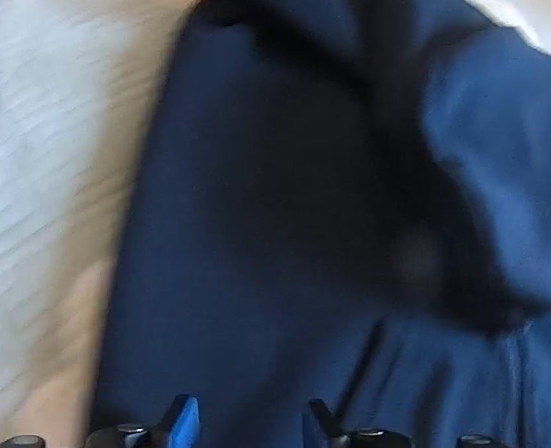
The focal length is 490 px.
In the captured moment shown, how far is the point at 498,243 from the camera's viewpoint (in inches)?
9.94

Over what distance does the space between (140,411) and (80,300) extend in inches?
1.91

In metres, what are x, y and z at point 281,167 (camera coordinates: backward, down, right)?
(-0.245, -0.028, 0.003)

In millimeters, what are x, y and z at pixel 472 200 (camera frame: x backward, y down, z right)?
(-251, -15, 106)

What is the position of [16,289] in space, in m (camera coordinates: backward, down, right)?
(-0.166, 0.022, -0.098)

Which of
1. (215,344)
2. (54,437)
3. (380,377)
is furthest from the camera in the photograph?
(380,377)

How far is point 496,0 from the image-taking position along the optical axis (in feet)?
1.996

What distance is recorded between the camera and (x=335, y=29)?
297 millimetres

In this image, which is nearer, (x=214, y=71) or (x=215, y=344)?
(x=215, y=344)

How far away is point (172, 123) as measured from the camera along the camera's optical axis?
0.223 meters

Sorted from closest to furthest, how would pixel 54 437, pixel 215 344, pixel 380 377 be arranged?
pixel 54 437 → pixel 215 344 → pixel 380 377

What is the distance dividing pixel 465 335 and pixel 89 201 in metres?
0.209

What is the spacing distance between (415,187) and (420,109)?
0.046 m

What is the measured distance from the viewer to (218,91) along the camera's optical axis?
24.3cm

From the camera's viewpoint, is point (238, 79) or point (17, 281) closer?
point (17, 281)

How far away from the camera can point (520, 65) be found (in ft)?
1.241

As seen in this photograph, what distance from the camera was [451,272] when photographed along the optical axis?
0.270m

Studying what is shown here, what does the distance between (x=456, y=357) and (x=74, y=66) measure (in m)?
0.250

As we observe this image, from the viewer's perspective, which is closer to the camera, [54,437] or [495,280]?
[54,437]

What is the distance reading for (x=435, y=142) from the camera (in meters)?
0.257

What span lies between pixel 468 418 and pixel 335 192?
0.461 ft

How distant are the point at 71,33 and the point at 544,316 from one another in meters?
0.320

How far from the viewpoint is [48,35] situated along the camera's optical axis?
22.2 centimetres
